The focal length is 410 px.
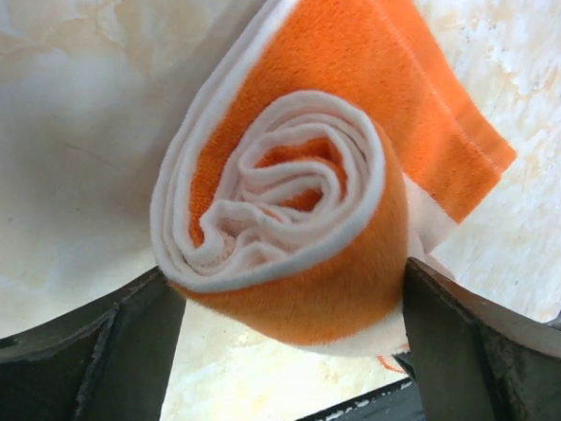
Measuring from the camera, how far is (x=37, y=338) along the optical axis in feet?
0.26

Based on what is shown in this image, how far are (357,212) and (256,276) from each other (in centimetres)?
3.3

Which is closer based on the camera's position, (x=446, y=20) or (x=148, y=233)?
(x=148, y=233)

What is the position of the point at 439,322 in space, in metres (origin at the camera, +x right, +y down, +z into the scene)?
(0.042, 0.030, 0.107)

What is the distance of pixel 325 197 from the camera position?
0.386 feet

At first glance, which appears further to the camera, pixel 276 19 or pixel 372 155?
pixel 276 19

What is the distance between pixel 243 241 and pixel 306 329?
3.4 cm

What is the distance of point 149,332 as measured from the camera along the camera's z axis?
0.367 ft

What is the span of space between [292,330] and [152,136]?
0.08 meters

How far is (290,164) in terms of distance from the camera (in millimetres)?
122

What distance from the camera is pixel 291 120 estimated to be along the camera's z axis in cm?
13.6

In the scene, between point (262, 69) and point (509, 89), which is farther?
point (509, 89)

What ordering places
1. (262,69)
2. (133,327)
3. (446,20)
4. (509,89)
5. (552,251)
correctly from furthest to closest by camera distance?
(552,251), (509,89), (446,20), (262,69), (133,327)

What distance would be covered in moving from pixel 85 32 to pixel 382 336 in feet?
0.45

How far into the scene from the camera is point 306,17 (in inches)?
5.83

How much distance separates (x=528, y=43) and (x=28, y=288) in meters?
0.32

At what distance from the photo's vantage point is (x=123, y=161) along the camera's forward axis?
14.1 centimetres

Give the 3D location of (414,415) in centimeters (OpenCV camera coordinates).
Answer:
(13.4, 20.4, 39.8)

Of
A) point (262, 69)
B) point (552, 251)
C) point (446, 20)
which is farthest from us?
point (552, 251)

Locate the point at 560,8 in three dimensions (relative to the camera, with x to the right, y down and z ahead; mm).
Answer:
(199, -144, 283)

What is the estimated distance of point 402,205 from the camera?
0.440ft

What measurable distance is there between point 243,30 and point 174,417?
0.18 metres

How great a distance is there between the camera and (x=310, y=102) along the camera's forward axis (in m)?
0.13
